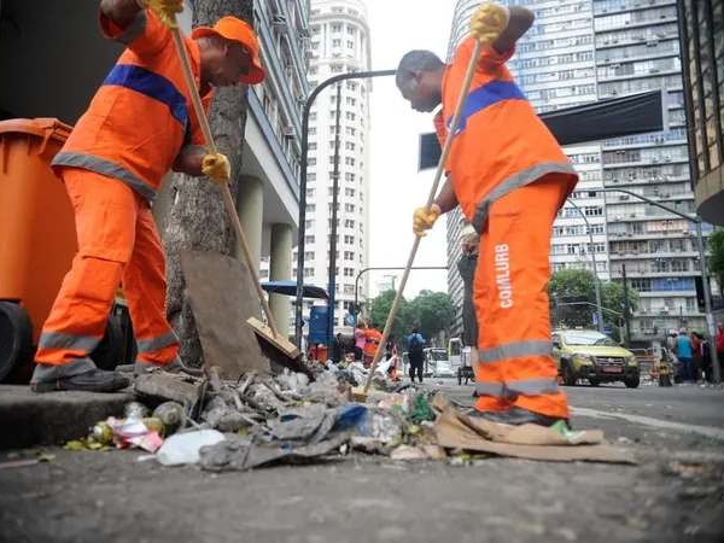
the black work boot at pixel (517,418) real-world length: 34 centimeters
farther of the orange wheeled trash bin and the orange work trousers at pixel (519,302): the orange wheeled trash bin
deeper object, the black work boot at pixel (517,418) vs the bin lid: the bin lid
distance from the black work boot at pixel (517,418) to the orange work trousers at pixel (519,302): 38 centimeters
